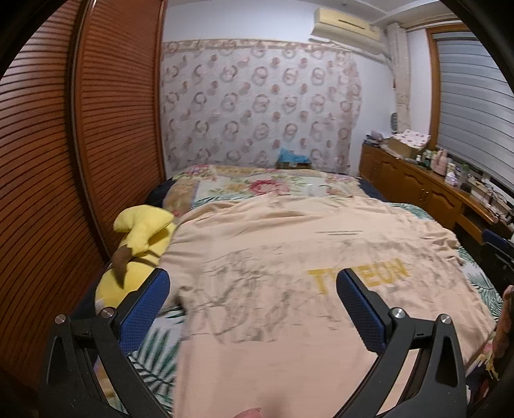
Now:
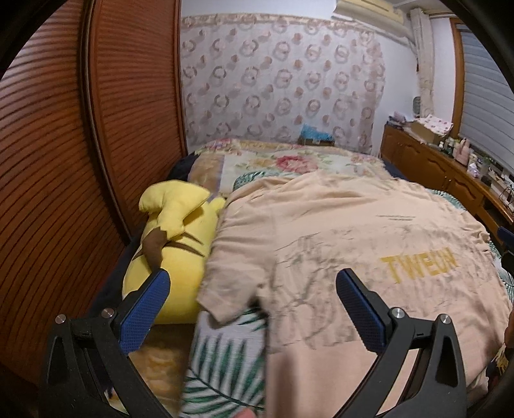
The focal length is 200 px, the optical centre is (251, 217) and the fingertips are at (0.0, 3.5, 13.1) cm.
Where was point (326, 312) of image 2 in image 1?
[239, 314]
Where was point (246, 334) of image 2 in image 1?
[170, 326]
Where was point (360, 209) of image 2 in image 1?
[300, 227]
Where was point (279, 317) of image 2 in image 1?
[193, 313]
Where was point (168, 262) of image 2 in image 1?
[131, 274]
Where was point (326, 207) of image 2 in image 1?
[265, 226]
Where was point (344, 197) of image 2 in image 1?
[285, 217]
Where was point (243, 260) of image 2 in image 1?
[179, 270]
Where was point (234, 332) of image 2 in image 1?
[161, 323]
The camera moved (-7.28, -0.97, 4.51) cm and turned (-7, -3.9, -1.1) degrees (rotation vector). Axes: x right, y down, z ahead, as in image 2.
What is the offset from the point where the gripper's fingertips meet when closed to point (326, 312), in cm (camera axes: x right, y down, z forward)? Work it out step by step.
Same point in image 1: (239, 314)
Lens distortion: too large to triangulate
Estimated depth ≈ 16.5 cm
Right of the camera ≈ 7.1 cm
Down from the camera ≈ 9.1 cm
From the fingertips = (right, down, depth) - fingertips = (7.1, 9.1, 16.5) - (0.0, 3.5, 13.1) = (7.1, 5.6, 3.4) cm
Between the fingers? no
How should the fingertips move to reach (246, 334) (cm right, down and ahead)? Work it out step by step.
Same point in image 1: (170, 326)
Lens distortion: too large to triangulate
Estimated depth ≈ 15.1 cm
Right of the camera ≈ -0.5 cm
Down from the camera ≈ 10.2 cm
From the fingertips = (right, down, depth) - fingertips = (-0.5, 10.2, 15.1) - (0.0, 3.5, 13.1) = (-0.5, 6.7, 2.0) cm
Between the fingers? no
